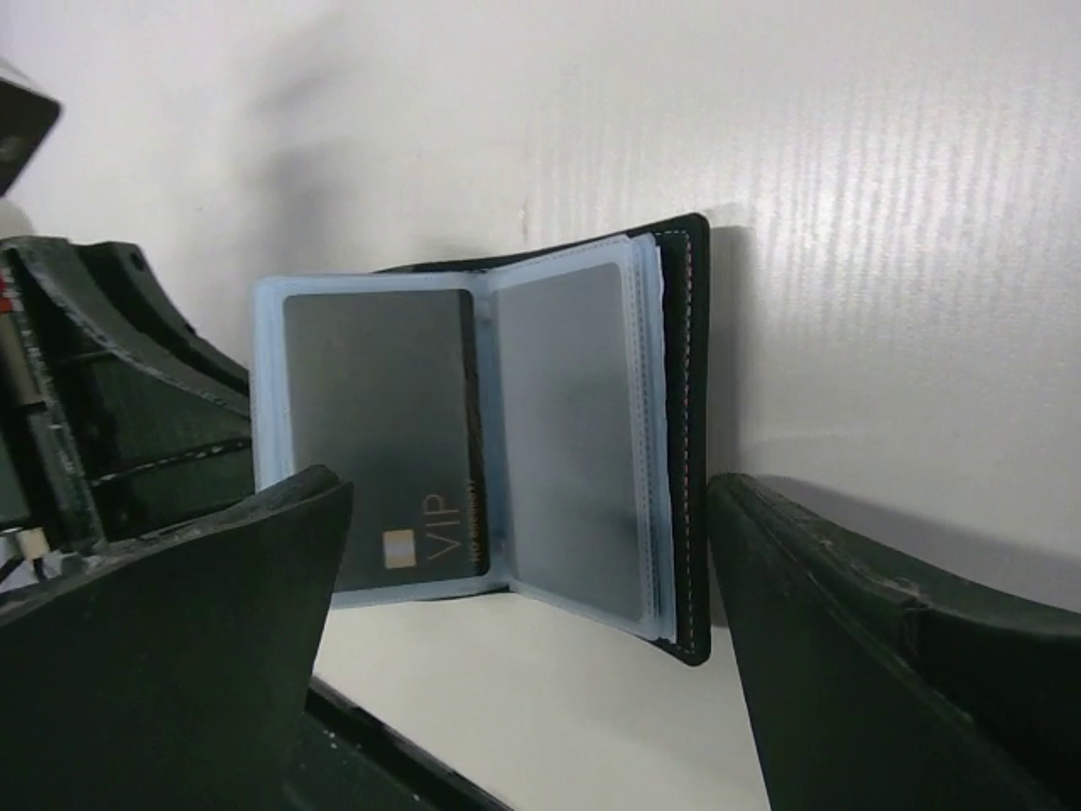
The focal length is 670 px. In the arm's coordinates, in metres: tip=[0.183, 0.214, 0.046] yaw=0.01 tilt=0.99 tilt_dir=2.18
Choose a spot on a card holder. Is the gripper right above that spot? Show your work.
Card holder: at (576, 497)
Spot straight below the gripper: (570, 471)
Offset right in the image ≈ 0.002 m
Offset up in the image ≈ -0.007 m
Image right, in the arm's axes = (cos(yaw), sin(yaw)) = (cos(0.01), sin(0.01)) = (1.000, 0.010)
Image up, in the arm's axes = (-sin(yaw), cos(yaw)) = (-0.010, 1.000)
Move = offset right × image right + offset up × image up = 0.002 × (1.000, 0.010) + (-0.007) × (-0.010, 1.000) = (0.002, -0.007) m
New position = tip + move = (0.183, 0.214) + (0.002, -0.007) = (0.185, 0.207) m
Distance to move = √(0.002² + (-0.007)²) = 0.007 m
Lined up (within 0.02 m)? 0.007 < 0.02, so yes
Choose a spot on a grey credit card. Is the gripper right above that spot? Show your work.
Grey credit card: at (384, 409)
Spot straight below the gripper: (570, 471)
Offset right in the image ≈ -0.046 m
Offset up in the image ≈ 0.012 m
Image right, in the arm's axes = (cos(yaw), sin(yaw)) = (cos(0.01), sin(0.01)) = (1.000, 0.010)
Image up, in the arm's axes = (-sin(yaw), cos(yaw)) = (-0.010, 1.000)
Move = offset right × image right + offset up × image up = -0.046 × (1.000, 0.010) + 0.012 × (-0.010, 1.000) = (-0.046, 0.012) m
New position = tip + move = (0.183, 0.214) + (-0.046, 0.012) = (0.137, 0.226) m
Distance to move = √((-0.046)² + 0.012²) = 0.048 m
Lined up (within 0.02 m)? 0.048 ≥ 0.02, so no
